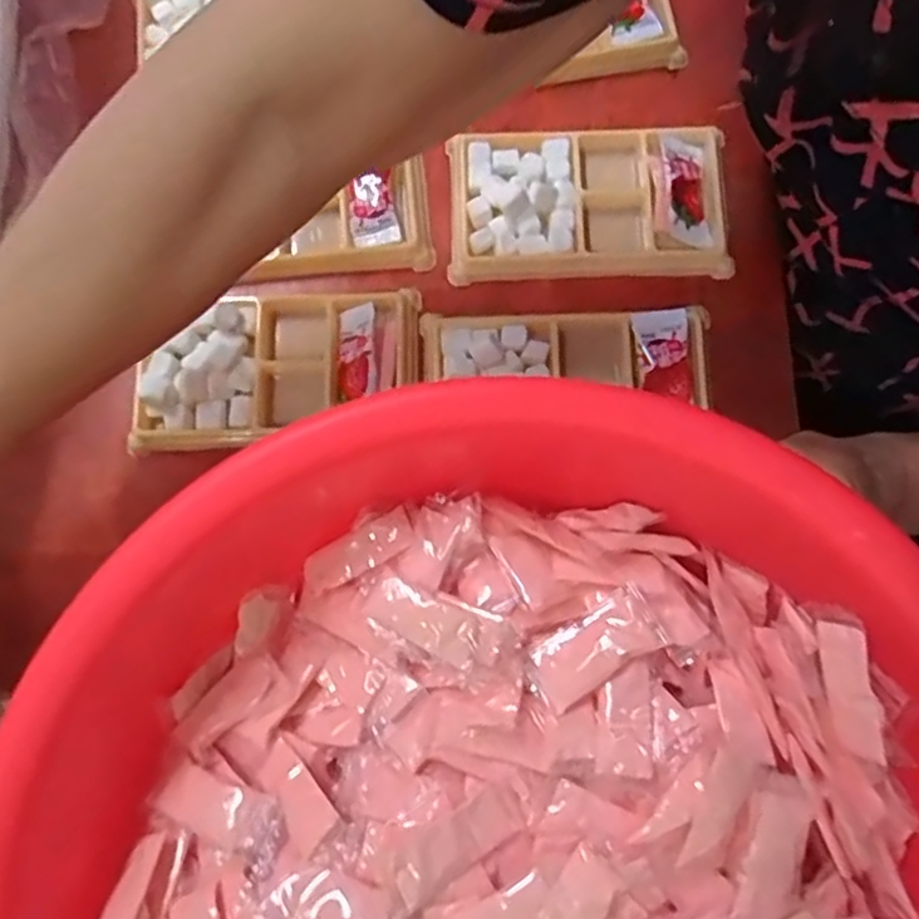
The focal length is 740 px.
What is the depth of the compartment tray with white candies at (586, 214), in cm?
37.0
